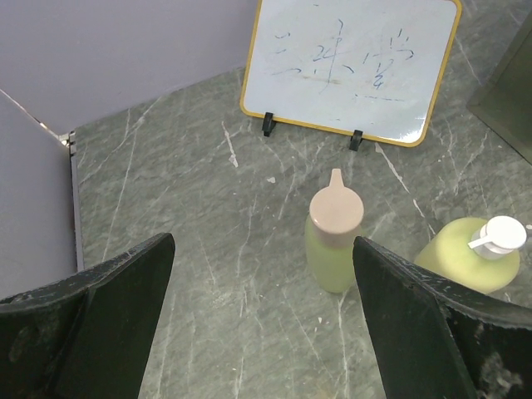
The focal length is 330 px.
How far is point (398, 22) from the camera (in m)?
0.470
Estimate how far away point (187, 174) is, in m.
0.551
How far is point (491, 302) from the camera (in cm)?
7.8
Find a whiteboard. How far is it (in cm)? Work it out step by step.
Pixel: (337, 66)
Endpoints: (252, 38), (441, 75)
Apparent size = sqrt((441 - 252)**2 + (75 - 38)**2) = 193 px
Physical size ~ 29.7 cm
Depth = focal length * physical size / apparent size = 330 * 29.7 / 193 = 50.8 cm
